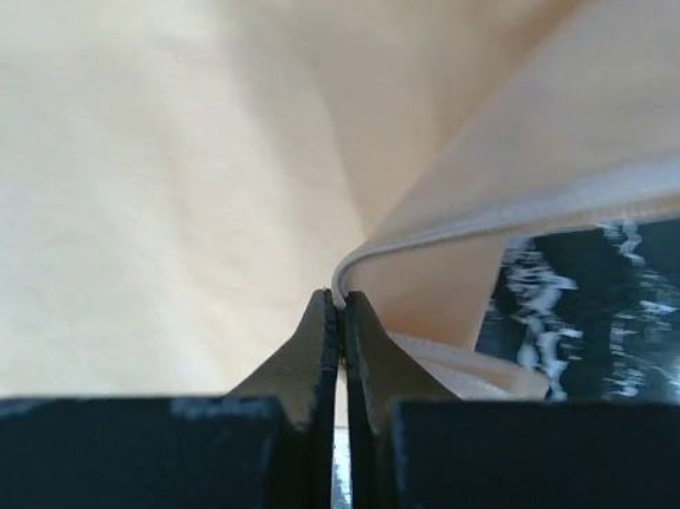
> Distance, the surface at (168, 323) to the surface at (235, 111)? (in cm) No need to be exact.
11 centimeters
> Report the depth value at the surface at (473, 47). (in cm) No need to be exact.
19 centimeters
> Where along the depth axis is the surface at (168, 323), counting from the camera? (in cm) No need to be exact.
27 centimeters
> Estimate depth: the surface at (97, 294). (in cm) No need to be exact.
26 centimeters
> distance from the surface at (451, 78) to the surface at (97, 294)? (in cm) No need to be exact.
19 centimeters
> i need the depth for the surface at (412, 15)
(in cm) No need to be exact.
19 centimeters
